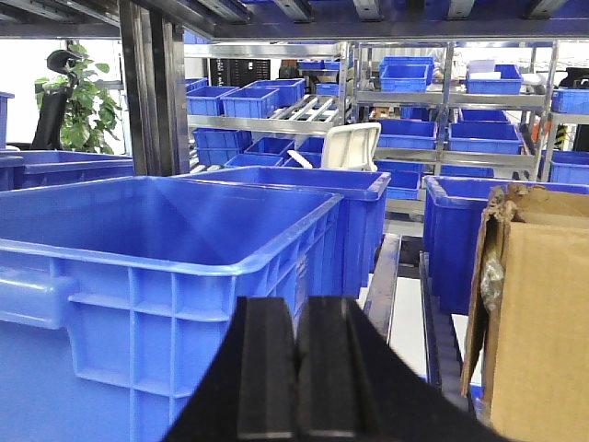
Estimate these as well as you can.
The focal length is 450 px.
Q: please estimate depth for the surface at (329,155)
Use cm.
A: Roughly 227.1cm.
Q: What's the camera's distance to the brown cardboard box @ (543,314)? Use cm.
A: That's 31.5cm.
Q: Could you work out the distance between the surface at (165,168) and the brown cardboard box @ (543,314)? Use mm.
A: Around 823mm, point to point.
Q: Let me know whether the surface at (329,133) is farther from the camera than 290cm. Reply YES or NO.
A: NO
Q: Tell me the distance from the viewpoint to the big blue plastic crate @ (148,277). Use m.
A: Looks like 0.259m.
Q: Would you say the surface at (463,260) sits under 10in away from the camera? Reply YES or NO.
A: NO
